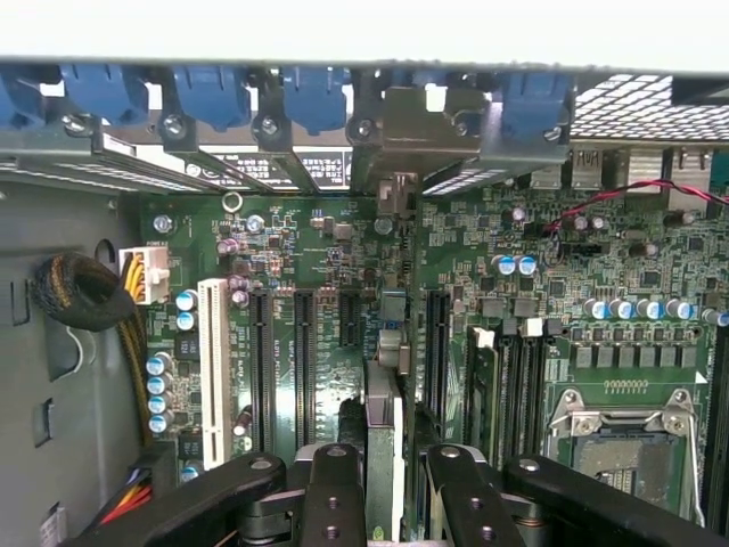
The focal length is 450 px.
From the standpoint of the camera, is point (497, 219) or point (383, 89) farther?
point (497, 219)

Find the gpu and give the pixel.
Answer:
(385,432)

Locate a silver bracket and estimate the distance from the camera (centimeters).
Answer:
(415, 137), 9.7 centimeters

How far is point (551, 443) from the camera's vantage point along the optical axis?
220 mm

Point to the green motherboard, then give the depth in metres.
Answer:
(478, 285), 0.212 metres

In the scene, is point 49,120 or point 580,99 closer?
point 49,120

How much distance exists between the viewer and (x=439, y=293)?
0.682 ft

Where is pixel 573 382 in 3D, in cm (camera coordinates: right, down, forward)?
(10.2, 5.1, 21.8)

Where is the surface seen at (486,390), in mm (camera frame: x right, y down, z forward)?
(54, 49, 197)

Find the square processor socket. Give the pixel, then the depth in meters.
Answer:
[623,439], 0.220 meters

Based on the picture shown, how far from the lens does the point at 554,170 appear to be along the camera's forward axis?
191 millimetres

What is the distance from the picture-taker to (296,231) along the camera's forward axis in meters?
0.21

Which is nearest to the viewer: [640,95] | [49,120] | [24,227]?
[49,120]

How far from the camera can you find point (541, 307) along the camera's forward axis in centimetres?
21.4

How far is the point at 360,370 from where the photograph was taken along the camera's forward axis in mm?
213

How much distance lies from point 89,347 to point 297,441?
101mm

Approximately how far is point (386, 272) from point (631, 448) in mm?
151

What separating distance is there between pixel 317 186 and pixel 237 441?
0.412 ft

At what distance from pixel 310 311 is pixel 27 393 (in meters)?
0.11

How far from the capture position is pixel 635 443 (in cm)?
22.0

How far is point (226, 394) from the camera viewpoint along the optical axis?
206 millimetres
